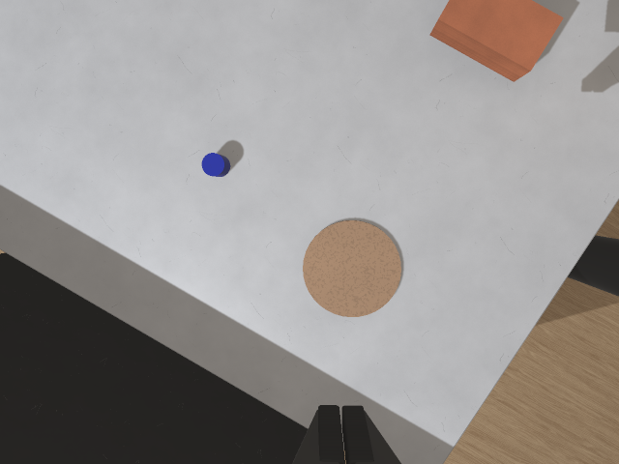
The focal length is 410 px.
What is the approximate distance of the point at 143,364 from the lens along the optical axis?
910 millimetres

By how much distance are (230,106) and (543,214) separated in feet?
1.063

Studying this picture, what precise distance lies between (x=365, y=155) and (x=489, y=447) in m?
1.273

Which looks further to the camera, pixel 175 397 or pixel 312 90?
pixel 175 397

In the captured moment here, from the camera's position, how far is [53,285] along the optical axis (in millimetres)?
1011

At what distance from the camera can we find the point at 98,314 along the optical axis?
996 mm

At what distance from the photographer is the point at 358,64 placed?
0.396 meters

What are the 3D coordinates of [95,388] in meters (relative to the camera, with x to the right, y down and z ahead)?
(-0.405, 0.295, 0.772)

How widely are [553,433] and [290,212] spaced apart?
1324 millimetres

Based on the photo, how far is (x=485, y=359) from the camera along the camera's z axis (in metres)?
0.413

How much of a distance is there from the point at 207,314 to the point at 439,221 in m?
0.258

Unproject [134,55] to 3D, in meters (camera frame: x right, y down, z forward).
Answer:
(-0.177, -0.179, 0.413)

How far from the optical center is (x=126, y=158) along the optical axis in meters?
0.424

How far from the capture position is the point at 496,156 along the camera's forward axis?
1.291ft

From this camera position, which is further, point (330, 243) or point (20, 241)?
point (20, 241)

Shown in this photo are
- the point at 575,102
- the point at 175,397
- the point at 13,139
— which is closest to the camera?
the point at 575,102

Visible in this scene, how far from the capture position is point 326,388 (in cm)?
42.9

